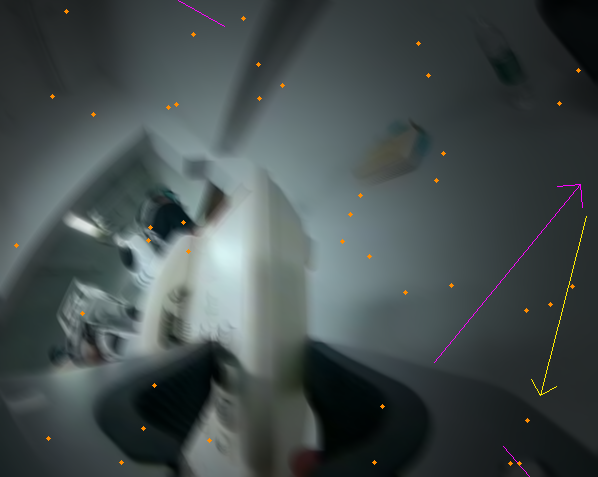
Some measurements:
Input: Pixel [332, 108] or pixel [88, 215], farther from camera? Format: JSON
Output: {"answer": "pixel [88, 215]"}
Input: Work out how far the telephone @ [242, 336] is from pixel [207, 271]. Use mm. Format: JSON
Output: {"answer_mm": 50}
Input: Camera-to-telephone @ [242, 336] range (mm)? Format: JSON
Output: {"answer_mm": 79}
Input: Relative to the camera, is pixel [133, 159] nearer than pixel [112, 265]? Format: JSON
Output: {"answer": true}
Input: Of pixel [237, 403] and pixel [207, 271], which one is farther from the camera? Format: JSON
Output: {"answer": "pixel [207, 271]"}
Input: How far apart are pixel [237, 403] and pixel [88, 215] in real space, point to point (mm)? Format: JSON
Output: {"answer_mm": 3732}
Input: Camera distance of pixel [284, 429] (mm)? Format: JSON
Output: {"answer_mm": 71}
